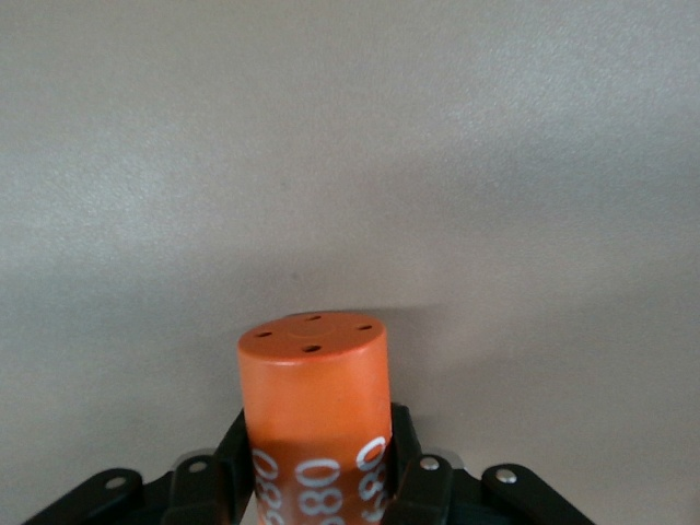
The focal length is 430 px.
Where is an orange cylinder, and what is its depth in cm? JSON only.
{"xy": [314, 369], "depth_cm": 11.3}
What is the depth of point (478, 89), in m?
0.138
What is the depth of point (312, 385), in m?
0.113
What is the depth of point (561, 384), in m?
0.154
